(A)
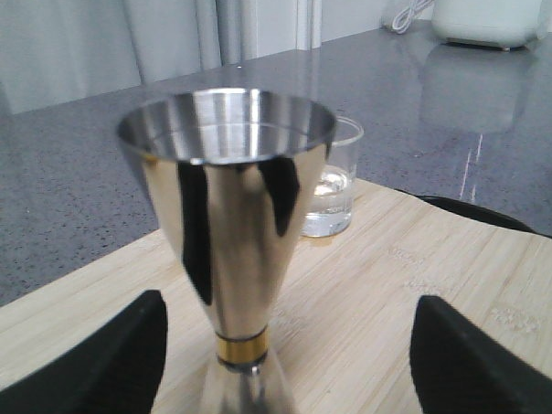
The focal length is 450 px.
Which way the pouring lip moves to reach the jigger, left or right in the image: right.
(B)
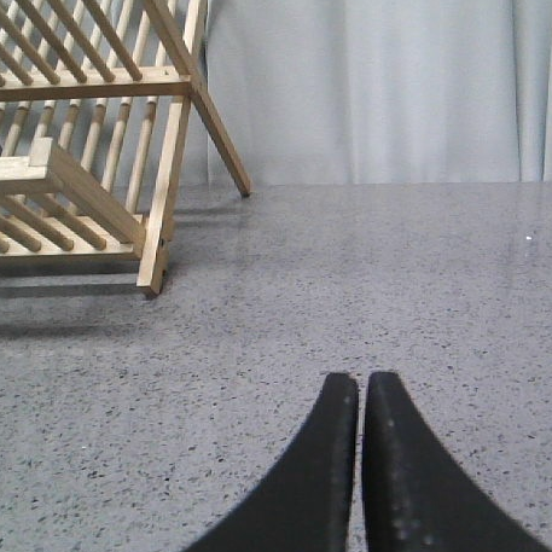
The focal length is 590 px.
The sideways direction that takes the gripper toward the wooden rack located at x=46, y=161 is left.
